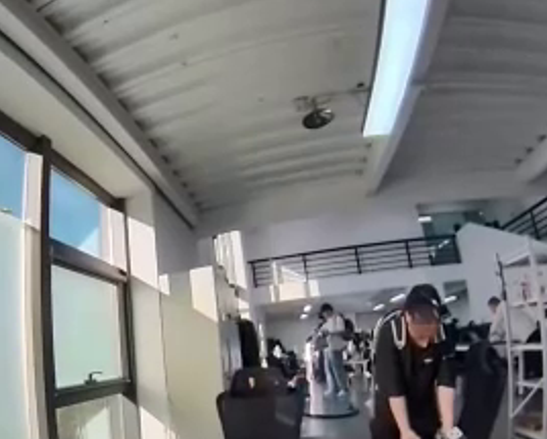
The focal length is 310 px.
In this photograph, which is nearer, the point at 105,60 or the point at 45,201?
the point at 45,201

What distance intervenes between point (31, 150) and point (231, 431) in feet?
6.449

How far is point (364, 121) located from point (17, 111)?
6.430 ft

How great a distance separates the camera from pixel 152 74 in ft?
5.768

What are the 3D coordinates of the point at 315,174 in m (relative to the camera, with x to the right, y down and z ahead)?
(0.404, -0.433, 3.264)

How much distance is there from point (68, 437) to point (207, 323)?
3.760 ft

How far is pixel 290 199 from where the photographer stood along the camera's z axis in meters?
3.413

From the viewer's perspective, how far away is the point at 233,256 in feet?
19.524

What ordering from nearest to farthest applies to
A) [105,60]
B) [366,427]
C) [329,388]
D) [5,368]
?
[5,368]
[105,60]
[366,427]
[329,388]

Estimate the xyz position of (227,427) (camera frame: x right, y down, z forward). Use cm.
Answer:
(-18.1, 112.7, 145.0)

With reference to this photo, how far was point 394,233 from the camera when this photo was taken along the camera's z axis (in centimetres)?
695.8

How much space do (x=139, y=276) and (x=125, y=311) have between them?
0.280m

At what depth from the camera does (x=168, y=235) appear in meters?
2.489

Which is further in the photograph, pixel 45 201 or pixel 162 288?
pixel 162 288

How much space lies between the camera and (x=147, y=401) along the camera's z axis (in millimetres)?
1718

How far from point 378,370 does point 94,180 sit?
225.8cm

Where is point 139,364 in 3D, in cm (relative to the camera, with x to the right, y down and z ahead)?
(-88.4, 98.0, 182.2)

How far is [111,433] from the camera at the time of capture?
1.514 meters

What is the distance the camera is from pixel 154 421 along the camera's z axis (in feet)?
5.437

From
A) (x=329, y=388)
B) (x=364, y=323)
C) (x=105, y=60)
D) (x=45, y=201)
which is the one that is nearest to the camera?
(x=45, y=201)

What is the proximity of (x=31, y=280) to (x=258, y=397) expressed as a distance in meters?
1.379

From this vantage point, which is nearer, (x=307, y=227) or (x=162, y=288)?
(x=162, y=288)

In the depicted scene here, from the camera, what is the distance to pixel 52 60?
1.244 meters
